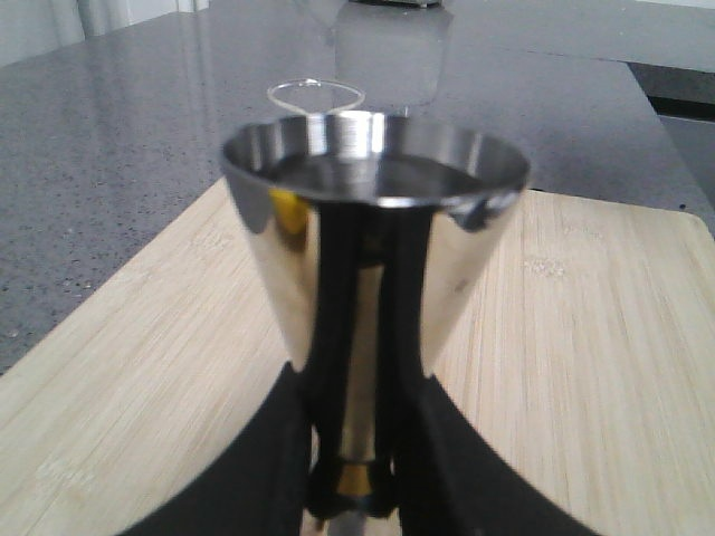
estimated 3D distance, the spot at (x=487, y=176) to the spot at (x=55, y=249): 26.6 centimeters
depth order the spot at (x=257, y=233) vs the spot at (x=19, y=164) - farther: the spot at (x=19, y=164)
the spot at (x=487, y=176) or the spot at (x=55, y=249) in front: the spot at (x=487, y=176)
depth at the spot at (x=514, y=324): 23.4 centimeters
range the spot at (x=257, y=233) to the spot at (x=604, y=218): 28.5 centimeters
